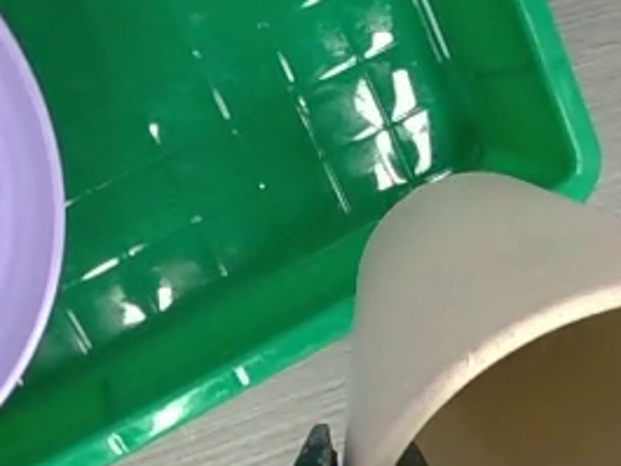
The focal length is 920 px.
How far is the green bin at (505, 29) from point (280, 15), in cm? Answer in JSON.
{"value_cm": 8.1}

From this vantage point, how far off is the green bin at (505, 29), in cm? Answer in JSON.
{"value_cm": 31.3}

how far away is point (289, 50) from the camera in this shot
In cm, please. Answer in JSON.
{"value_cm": 34.4}

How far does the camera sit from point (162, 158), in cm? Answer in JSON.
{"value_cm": 33.8}

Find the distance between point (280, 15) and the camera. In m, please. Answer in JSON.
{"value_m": 0.342}

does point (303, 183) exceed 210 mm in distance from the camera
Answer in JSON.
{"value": true}

